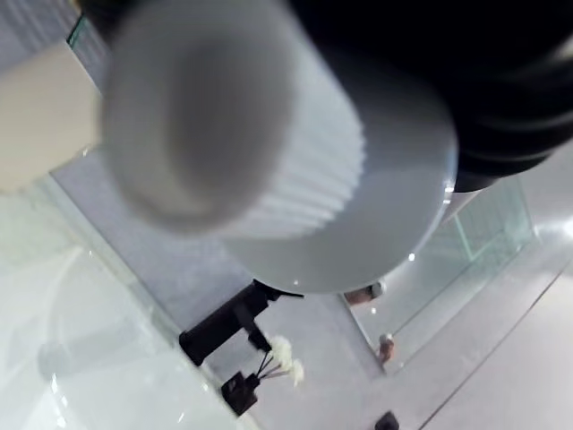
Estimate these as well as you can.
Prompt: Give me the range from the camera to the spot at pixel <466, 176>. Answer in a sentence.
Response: From where the picture was taken, the spot at pixel <466, 176> is about 4.5 inches away.

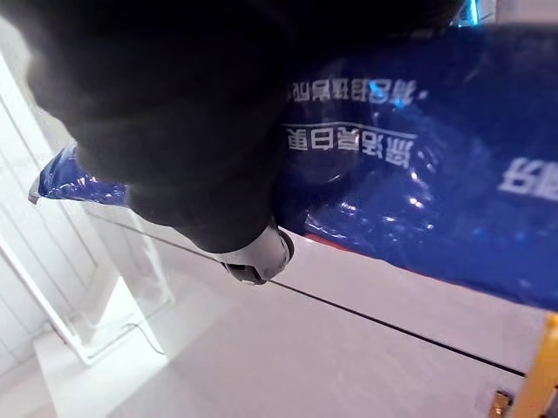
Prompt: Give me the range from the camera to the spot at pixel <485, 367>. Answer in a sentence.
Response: From where the picture was taken, the spot at pixel <485, 367> is about 11.1 inches away.

